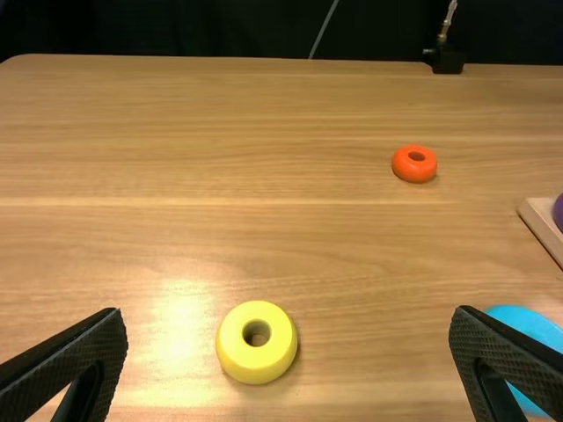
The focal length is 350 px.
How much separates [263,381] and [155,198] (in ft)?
0.628

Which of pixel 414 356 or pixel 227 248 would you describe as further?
pixel 227 248

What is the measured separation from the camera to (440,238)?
0.286 m

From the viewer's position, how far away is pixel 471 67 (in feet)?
1.879

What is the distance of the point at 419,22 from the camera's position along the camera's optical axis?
65.6 centimetres

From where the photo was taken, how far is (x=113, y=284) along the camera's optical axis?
0.242m

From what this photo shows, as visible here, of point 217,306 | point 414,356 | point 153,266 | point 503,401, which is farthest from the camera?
point 153,266

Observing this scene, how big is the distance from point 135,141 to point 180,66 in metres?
0.216

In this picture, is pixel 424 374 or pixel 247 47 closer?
pixel 424 374

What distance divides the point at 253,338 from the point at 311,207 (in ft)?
0.437

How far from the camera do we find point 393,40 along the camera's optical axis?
677 millimetres

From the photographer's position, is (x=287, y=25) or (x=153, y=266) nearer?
(x=153, y=266)

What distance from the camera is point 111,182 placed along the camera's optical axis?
32.4cm

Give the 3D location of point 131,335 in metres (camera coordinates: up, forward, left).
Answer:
(-0.080, 0.215, 0.096)

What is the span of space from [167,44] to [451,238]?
0.635 metres

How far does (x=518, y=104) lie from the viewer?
1.561ft

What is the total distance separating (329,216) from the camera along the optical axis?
11.80 inches

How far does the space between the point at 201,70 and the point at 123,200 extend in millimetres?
294

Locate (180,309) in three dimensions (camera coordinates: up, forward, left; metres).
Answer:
(-0.067, 0.230, 0.070)

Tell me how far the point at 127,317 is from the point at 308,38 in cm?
62.4

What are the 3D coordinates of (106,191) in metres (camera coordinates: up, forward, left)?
(0.017, 0.314, 0.163)

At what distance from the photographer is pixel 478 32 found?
671 millimetres

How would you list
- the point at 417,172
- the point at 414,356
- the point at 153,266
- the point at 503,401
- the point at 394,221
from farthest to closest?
the point at 417,172 → the point at 394,221 → the point at 153,266 → the point at 414,356 → the point at 503,401
